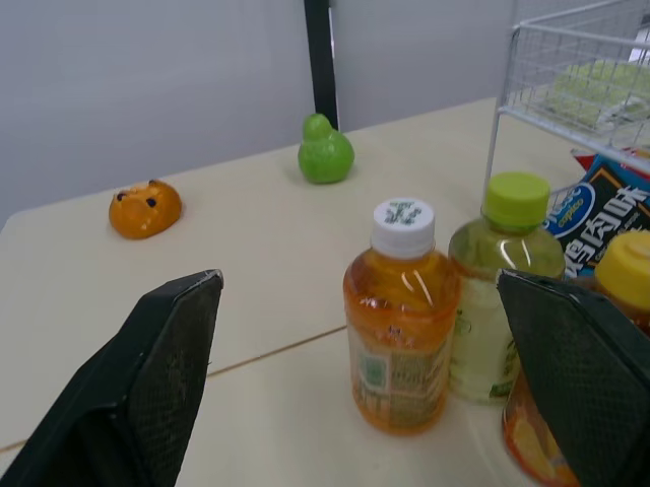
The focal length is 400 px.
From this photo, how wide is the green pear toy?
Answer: roughly 2.7 inches
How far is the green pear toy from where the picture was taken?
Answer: roughly 20.2 inches
